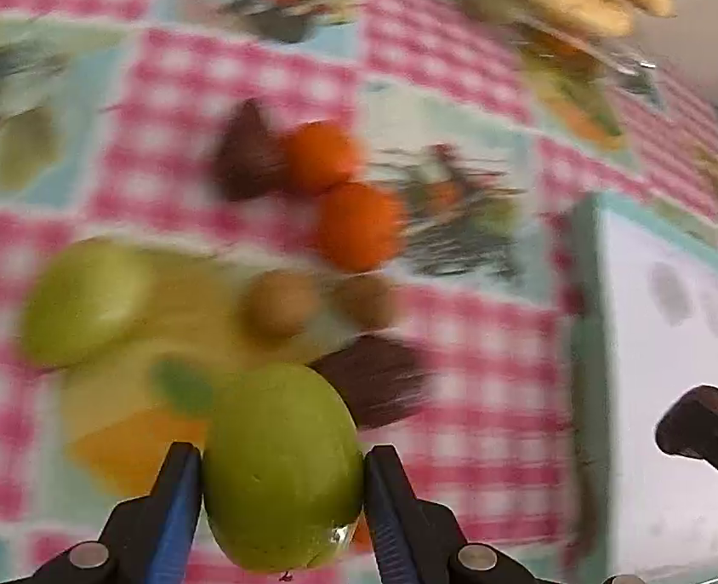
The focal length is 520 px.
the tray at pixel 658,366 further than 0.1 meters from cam Yes.
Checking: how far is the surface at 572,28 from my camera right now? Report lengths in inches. 13.1 inches.
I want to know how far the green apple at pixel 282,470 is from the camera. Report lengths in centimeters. 9.8 centimeters.
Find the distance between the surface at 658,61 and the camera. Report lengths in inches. 19.5 inches.
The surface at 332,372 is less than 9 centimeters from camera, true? No.
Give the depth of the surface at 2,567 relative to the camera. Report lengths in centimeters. 13.4 centimeters.
